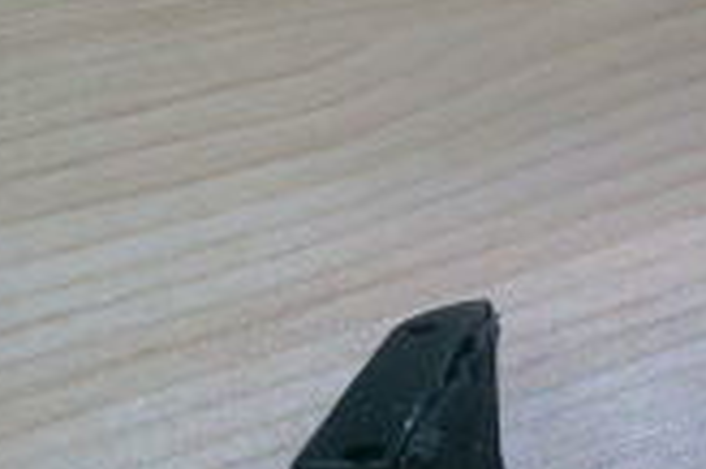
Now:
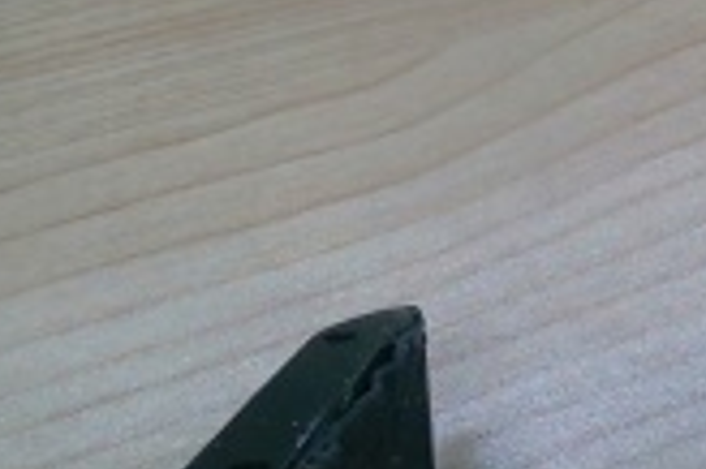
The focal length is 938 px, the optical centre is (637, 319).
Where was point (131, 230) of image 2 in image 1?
[87, 182]
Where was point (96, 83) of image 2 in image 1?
[68, 64]
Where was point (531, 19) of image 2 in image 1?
[453, 18]
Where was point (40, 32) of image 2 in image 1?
[23, 21]
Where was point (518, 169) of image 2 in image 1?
[429, 139]
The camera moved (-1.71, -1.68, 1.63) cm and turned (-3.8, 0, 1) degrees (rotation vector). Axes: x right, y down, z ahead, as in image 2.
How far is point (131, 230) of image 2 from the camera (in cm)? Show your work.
In image 1: (87, 182)
Lens distortion: small
Corrected for the turn = (87, 182) rotated by (3.8, 0, -1) degrees = (78, 128)
Disparity in y = 128 − 230 = -102 px
Pixels from centre = 128 − 319 = -191 px
Depth = (focal length × move down − pixels from centre × move ahead) ÷ disparity = (938 × (-1.68) − (-191) × 1.63) ÷ (-102) = (-1575.84 − (-311.33)) ÷ (-102) = -1264.51 ÷ (-102) = 12.4 cm
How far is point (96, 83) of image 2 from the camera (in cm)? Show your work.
In image 1: (68, 64)
Lens distortion: small
Corrected for the turn = (68, 64) rotated by (3.8, 0, -1) degrees = (51, 6)
Disparity in y = 6 − 83 = -77 px
Pixels from centre = 6 − 319 = -313 px
Depth = (focal length × move down − pixels from centre × move ahead) ÷ disparity = (938 × (-1.68) − (-313) × 1.63) ÷ (-77) = (-1575.84 − (-510.19)) ÷ (-77) = -1065.65 ÷ (-77) = 13.8 cm
